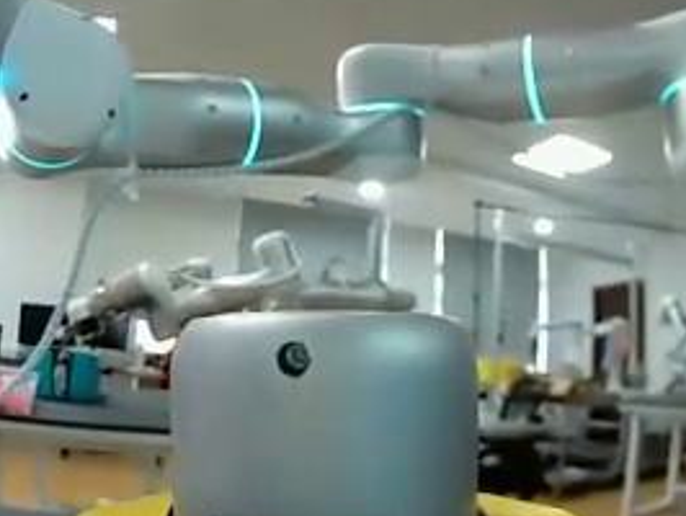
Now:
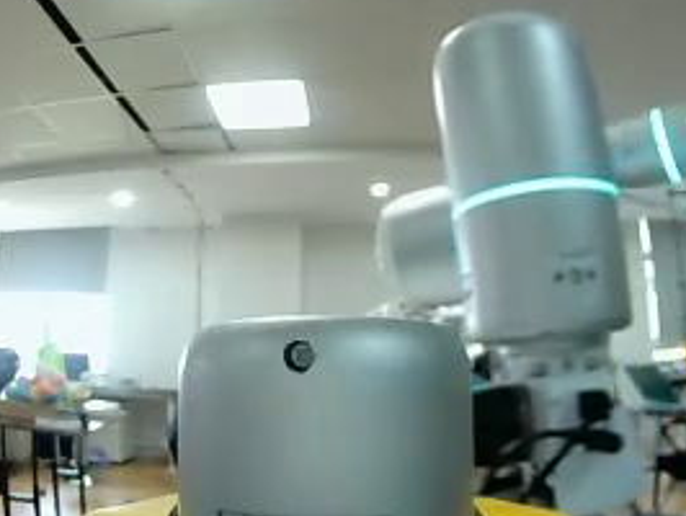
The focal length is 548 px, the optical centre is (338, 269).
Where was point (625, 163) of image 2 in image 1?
[478, 90]
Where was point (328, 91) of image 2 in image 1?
[141, 37]
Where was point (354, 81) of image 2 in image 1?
[170, 30]
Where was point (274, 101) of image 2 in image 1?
hidden
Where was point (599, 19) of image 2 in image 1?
[443, 14]
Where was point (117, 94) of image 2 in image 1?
out of view
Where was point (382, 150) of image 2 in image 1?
hidden
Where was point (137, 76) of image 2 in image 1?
out of view
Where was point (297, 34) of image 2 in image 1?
out of view
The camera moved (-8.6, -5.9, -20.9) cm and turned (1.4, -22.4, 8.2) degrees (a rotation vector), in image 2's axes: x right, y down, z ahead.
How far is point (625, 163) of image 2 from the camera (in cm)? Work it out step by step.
Match in image 1: (478, 90)
Lens distortion: too large to triangulate
Estimated depth: about 68.3 cm
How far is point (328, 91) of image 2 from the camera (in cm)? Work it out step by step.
Match in image 1: (141, 37)
Lens distortion: too large to triangulate
Estimated depth: about 328.3 cm
